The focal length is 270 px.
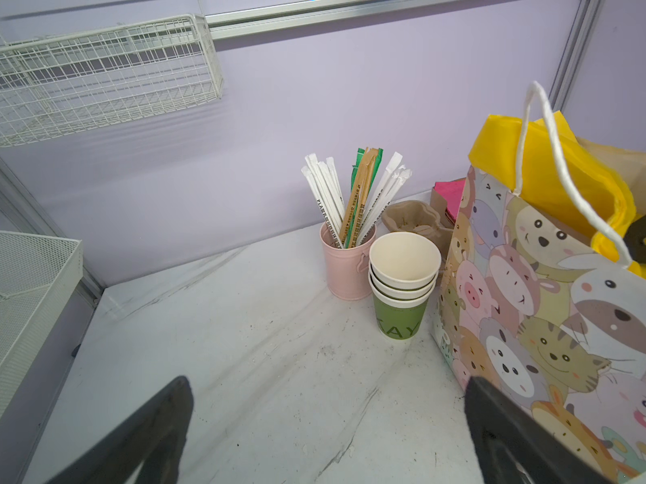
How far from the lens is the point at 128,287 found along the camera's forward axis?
59.4cm

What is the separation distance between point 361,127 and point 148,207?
47.7cm

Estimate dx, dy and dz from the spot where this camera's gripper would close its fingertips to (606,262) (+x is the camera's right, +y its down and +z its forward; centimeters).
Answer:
(15.2, -3.9, 4.9)

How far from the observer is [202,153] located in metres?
0.54

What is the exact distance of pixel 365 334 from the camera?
0.43m

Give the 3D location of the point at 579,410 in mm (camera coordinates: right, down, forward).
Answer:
(175, 107, 182)

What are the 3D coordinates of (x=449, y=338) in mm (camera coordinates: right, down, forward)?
(160, 114, 342)

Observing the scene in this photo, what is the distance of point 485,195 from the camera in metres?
0.23

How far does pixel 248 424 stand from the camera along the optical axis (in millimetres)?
361

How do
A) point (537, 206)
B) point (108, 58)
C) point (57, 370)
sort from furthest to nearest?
point (57, 370), point (108, 58), point (537, 206)

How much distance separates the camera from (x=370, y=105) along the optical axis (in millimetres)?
577

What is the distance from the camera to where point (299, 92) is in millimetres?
527

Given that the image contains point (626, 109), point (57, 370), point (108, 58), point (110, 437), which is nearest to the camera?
point (110, 437)

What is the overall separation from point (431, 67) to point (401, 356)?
1.788ft

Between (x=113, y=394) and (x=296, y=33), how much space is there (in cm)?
61.7

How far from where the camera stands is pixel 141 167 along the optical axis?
1.735ft

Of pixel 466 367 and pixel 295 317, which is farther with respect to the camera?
pixel 295 317

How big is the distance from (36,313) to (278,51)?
48.3 cm

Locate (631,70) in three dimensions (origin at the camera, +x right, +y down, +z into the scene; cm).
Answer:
(64.7, -33.7, 54.7)

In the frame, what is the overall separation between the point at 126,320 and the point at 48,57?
0.41 meters

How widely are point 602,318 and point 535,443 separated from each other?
0.14 metres

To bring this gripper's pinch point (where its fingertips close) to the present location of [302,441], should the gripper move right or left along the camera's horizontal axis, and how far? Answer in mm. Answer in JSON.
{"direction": "left", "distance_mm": 27}

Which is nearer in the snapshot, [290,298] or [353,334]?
[353,334]

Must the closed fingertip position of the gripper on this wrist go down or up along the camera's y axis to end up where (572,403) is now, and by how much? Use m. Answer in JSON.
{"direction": "down", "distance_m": 0.055}

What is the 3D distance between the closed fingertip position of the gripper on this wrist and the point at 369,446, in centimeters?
29.5

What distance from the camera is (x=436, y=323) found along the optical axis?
1.266ft

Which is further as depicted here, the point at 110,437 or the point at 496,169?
the point at 496,169
